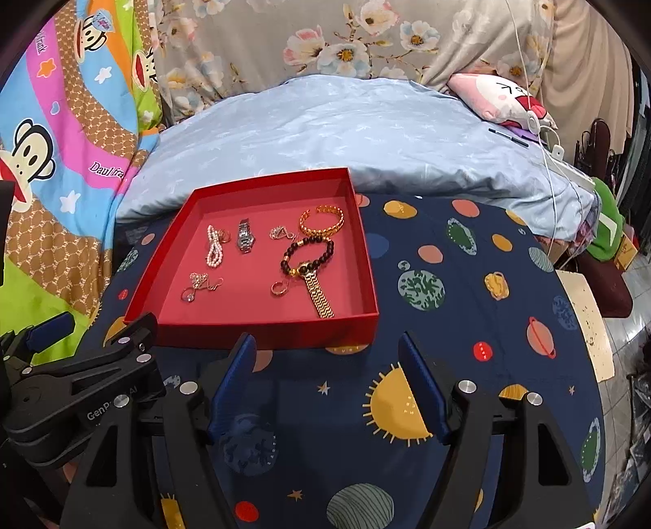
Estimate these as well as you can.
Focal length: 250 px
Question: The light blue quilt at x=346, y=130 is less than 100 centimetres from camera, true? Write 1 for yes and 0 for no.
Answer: 1

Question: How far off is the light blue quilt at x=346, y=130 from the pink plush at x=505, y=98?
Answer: about 67.4 centimetres

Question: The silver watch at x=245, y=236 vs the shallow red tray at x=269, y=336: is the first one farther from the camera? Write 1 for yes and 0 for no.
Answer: 1

